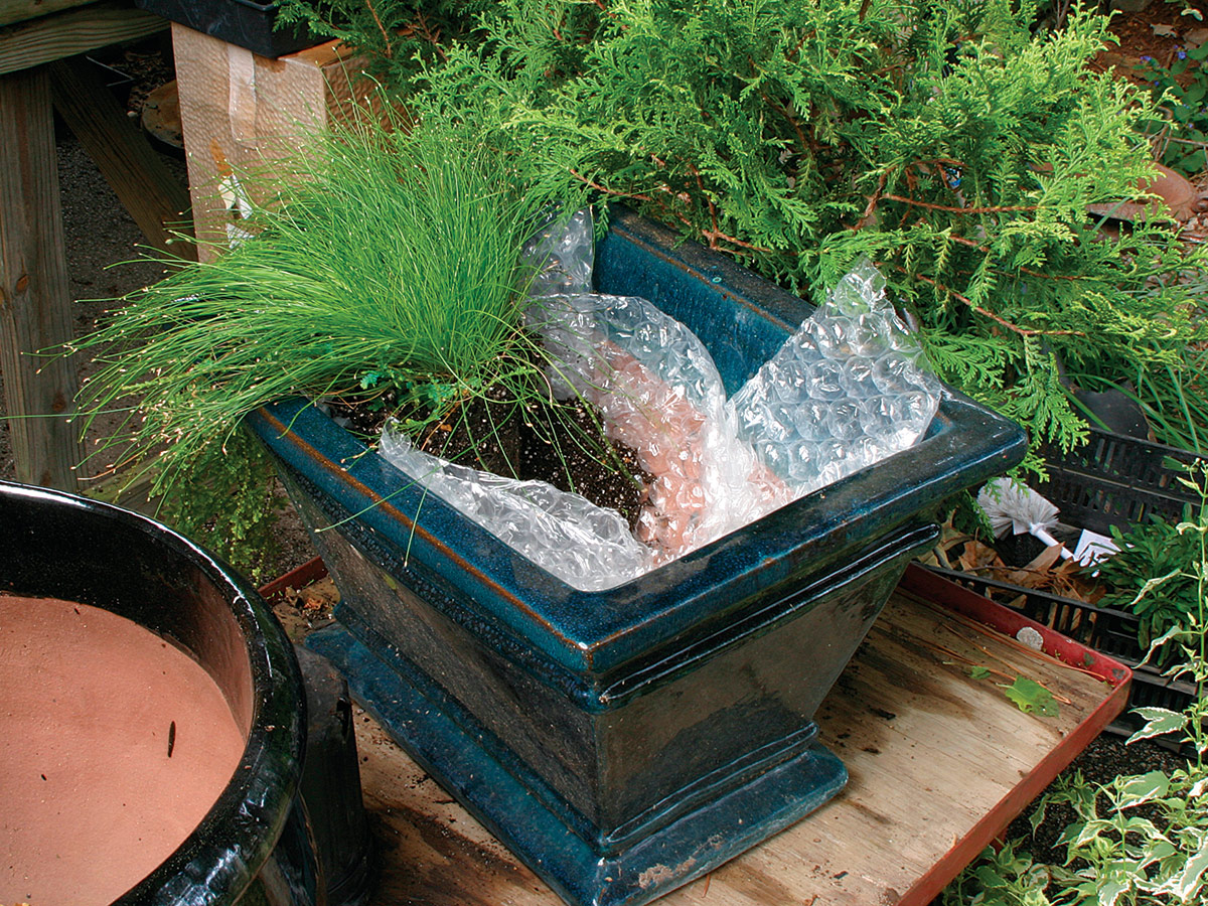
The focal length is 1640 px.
> i wonder if the wooden plank seen at <249, 114> is wider than 0.32 feet
True or false?
True.
> I'm trying to figure out if the wooden plank seen at <249, 114> or the planter rim seen at <664, 585> is closer to the camera. Which?
The planter rim.
